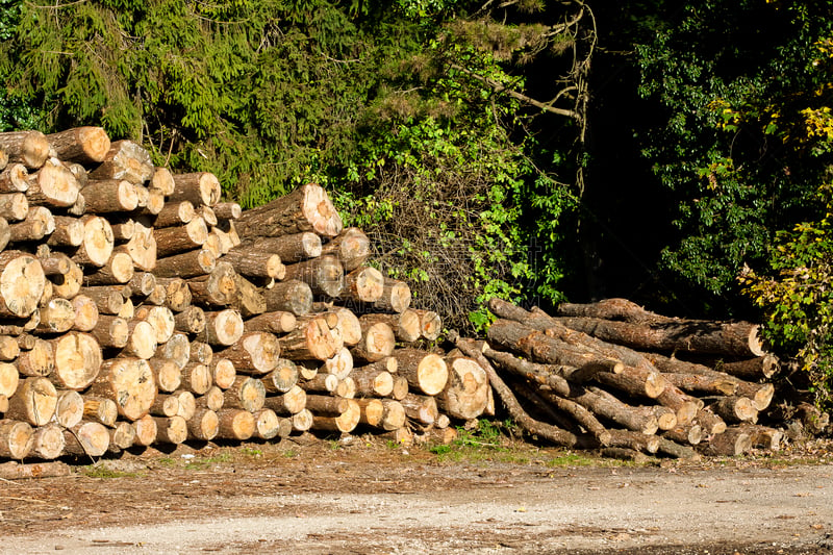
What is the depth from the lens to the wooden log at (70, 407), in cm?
1679.7
